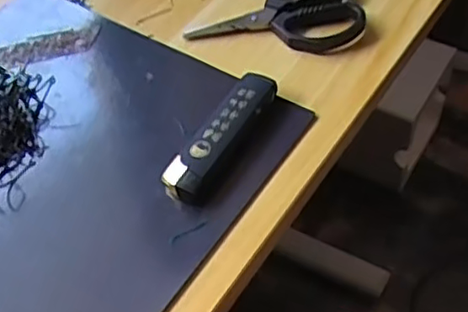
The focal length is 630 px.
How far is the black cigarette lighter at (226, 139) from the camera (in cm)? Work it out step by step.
Endpoints: (264, 76), (176, 197)
Actual span ≈ 7.2 cm
Span in the image = √((264 - 176)² + (197 - 76)²) = 150 px
Distance = focal length · actual span / span in the image = 630 · 7.2 / 150 = 30.2 cm
